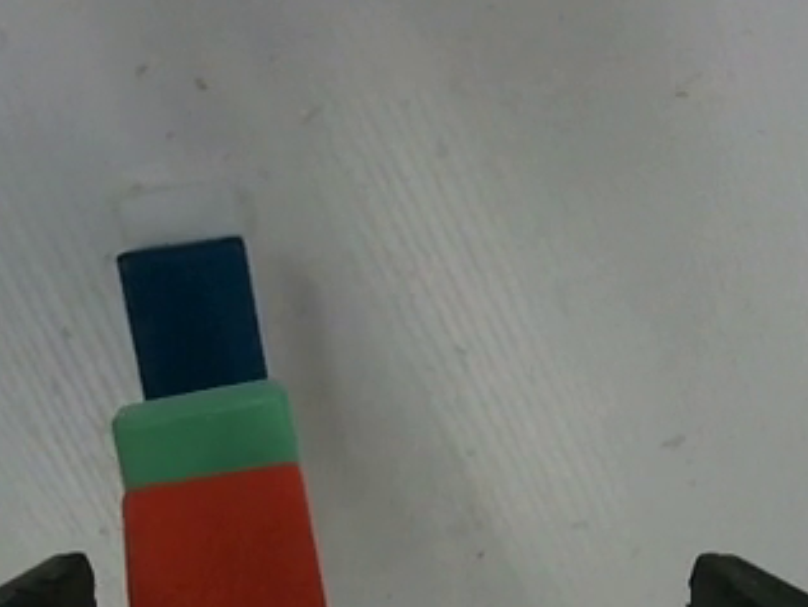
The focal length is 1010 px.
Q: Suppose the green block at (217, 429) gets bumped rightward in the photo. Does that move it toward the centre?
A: Yes.
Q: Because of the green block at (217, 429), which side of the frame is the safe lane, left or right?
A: Right.
